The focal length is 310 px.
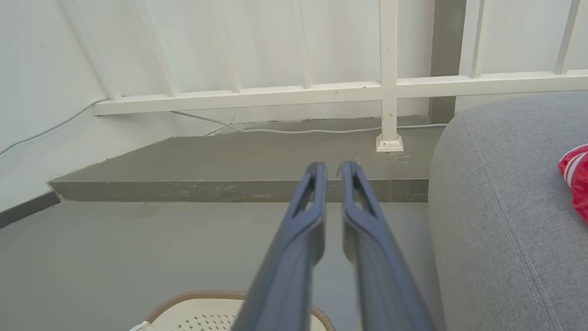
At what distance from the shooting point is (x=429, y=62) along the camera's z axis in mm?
900

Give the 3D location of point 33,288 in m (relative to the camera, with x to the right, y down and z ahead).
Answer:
(-0.596, 0.281, 0.763)

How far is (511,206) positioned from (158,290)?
2.218 feet

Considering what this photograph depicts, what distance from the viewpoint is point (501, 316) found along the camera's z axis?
251mm

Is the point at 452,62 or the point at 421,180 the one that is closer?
the point at 421,180

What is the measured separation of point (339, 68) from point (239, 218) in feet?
1.80

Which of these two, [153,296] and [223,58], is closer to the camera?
[153,296]

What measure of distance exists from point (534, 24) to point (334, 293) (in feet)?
2.80

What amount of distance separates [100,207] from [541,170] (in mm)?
1064

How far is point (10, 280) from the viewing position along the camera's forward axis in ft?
2.60

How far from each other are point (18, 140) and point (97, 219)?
0.30m

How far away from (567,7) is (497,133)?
66.9 cm

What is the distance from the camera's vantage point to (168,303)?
48.5cm

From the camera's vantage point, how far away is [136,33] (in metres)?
0.92

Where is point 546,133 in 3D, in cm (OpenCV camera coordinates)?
(29.6, -3.7, 33.5)

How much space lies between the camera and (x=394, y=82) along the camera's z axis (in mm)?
719

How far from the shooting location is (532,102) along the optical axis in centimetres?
39.6

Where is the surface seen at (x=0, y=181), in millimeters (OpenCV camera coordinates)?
(-820, 43, 919)

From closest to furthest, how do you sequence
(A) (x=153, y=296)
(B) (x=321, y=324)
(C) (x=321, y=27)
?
(B) (x=321, y=324) < (A) (x=153, y=296) < (C) (x=321, y=27)

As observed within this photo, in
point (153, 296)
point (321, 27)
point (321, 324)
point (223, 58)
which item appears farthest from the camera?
point (321, 27)

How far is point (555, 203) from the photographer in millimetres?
264

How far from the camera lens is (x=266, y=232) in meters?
0.77
